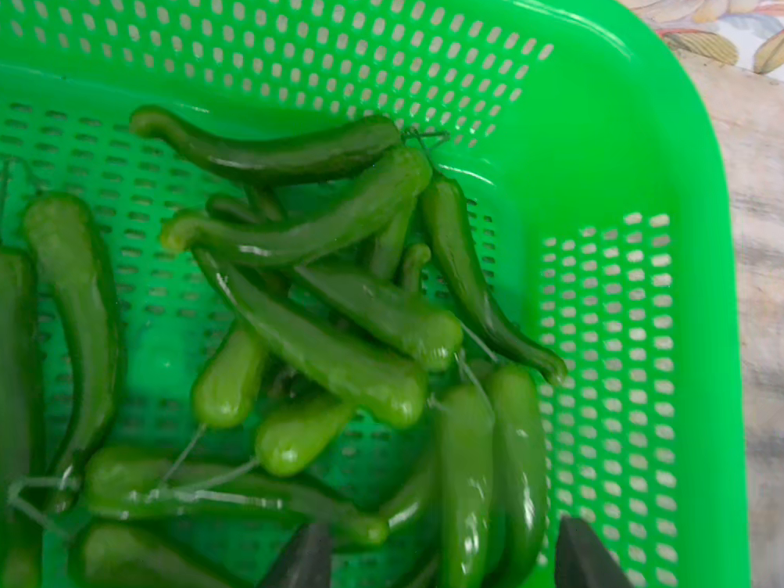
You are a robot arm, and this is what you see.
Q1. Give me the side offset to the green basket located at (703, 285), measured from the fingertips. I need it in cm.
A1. right: 8.8 cm

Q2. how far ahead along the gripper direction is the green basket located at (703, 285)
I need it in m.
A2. 0.095 m

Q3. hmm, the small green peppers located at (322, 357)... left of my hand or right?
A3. left

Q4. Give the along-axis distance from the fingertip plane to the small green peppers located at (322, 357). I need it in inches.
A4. 3.2 in

